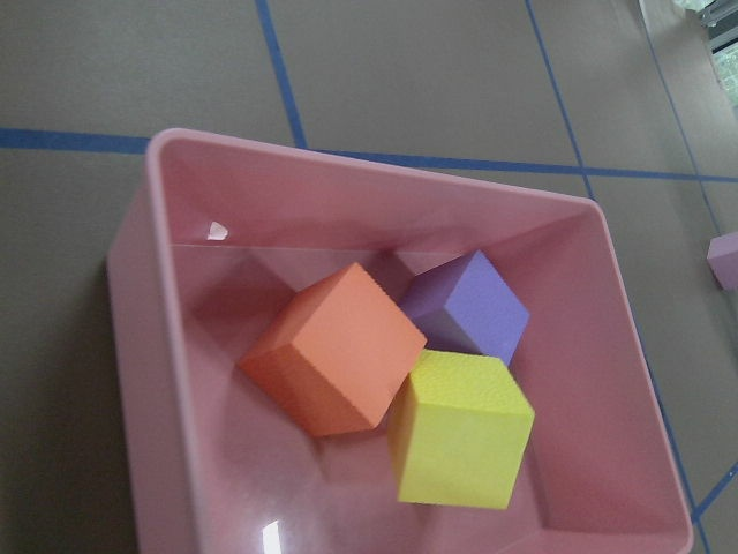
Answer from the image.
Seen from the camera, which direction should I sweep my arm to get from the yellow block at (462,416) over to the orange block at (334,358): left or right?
left
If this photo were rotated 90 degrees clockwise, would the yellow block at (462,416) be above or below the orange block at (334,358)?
below
